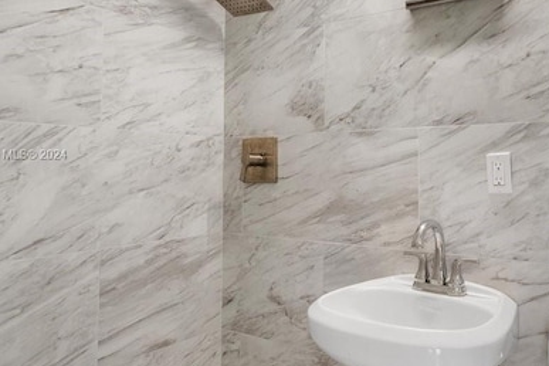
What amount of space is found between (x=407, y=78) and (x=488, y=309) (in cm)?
69

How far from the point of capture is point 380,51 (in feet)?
4.62

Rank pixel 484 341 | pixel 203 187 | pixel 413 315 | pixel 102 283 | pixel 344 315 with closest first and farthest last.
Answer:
pixel 484 341
pixel 344 315
pixel 413 315
pixel 102 283
pixel 203 187

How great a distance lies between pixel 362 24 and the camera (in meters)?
1.44

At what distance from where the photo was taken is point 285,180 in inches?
64.5

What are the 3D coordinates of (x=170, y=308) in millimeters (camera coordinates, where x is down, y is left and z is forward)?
(420, 338, 1667)

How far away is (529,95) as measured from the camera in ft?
3.75

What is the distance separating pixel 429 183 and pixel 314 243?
45cm

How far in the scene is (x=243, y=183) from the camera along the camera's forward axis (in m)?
1.76

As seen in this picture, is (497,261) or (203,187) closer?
(497,261)

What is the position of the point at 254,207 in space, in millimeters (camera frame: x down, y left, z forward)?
(88, 64, 1726)

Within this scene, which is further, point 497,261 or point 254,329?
point 254,329

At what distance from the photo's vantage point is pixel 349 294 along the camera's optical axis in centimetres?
126

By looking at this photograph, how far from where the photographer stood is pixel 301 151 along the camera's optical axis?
1.60m

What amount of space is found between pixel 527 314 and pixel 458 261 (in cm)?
21

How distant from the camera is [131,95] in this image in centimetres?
153

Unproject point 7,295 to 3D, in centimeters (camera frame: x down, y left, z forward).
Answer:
(28, 65, 128)

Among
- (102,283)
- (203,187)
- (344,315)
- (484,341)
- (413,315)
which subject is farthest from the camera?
(203,187)

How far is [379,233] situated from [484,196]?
0.34m

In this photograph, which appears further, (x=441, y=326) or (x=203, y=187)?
(x=203, y=187)

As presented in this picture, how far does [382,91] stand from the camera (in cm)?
141

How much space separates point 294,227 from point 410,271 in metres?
0.43

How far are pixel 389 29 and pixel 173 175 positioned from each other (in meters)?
0.87
